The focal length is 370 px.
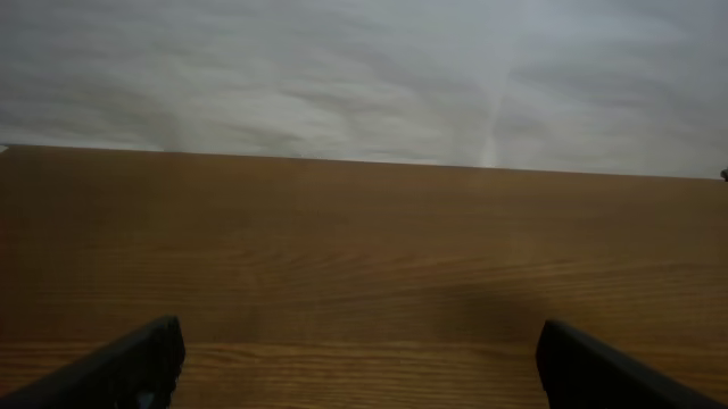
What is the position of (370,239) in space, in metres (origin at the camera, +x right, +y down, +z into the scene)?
(0.017, 0.041, 0.446)

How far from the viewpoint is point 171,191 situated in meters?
0.52

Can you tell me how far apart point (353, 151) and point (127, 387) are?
584 millimetres

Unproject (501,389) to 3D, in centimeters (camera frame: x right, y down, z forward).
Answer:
(11.1, 14.1, 28.0)

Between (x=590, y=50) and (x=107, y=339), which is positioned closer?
(x=107, y=339)

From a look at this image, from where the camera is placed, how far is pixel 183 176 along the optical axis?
55.8 centimetres

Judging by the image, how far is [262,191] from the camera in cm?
53.4

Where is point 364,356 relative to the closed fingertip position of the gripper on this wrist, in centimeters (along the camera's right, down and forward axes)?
(0.7, 8.7, 20.3)

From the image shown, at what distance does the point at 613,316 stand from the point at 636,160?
17.87 inches

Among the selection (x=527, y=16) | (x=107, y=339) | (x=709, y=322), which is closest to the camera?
(x=107, y=339)

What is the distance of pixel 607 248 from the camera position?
0.46m

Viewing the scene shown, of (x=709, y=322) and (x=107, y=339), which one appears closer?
(x=107, y=339)

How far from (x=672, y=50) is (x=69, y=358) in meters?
0.86

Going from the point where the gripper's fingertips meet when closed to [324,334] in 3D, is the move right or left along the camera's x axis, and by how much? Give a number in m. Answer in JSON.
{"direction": "left", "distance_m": 0.027}

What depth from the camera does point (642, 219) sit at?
536 millimetres

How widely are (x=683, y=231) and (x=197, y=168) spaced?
0.72 metres

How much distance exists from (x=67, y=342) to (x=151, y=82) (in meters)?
0.42

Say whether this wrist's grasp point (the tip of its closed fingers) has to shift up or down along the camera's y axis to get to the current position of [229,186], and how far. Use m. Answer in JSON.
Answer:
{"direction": "up", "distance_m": 0.063}

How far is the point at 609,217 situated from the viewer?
20.99 inches

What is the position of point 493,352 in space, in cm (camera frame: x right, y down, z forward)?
(11.6, 12.5, 31.1)

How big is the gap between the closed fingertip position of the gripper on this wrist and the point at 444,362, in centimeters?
23.4

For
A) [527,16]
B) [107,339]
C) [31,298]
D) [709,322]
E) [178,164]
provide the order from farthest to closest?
[178,164], [527,16], [709,322], [31,298], [107,339]

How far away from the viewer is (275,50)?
0.56 meters

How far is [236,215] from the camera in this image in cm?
47.3

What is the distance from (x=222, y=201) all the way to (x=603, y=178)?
647mm

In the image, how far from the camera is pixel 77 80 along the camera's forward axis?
0.57m

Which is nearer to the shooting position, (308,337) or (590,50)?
(308,337)
